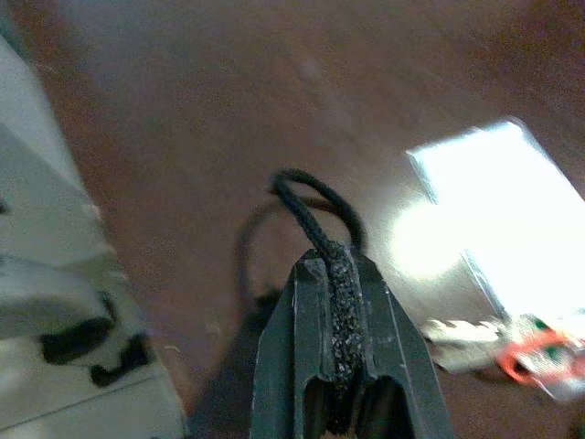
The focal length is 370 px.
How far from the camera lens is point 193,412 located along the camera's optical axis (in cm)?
12.3

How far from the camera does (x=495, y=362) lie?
0.129 metres

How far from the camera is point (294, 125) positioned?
0.623 feet

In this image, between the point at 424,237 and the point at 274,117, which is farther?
the point at 274,117

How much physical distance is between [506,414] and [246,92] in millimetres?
184

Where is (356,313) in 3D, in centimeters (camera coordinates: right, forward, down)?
(1.3, 7.7, 2.1)

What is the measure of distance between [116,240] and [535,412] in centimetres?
16.8

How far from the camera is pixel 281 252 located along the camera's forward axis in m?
0.150

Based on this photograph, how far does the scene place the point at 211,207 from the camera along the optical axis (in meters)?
0.162

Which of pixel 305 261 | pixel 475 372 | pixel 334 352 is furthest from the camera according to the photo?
pixel 475 372

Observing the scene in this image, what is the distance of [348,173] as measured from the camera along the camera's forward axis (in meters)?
0.172

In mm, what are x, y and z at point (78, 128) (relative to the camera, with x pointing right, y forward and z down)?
(-109, 186, -44)

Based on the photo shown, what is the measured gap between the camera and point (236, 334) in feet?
0.443

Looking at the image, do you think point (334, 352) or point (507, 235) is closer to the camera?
point (334, 352)

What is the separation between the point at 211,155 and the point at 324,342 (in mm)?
128

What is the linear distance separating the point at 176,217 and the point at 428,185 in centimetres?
11.4

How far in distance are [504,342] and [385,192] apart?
0.074 m

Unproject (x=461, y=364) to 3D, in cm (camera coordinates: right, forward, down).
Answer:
(5.8, 12.8, 5.2)

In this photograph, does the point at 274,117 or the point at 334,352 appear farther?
the point at 274,117

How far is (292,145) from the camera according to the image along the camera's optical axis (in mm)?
182

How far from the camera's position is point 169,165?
6.85 inches

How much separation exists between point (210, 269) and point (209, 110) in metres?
0.091

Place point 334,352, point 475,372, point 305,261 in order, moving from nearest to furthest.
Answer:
1. point 334,352
2. point 305,261
3. point 475,372
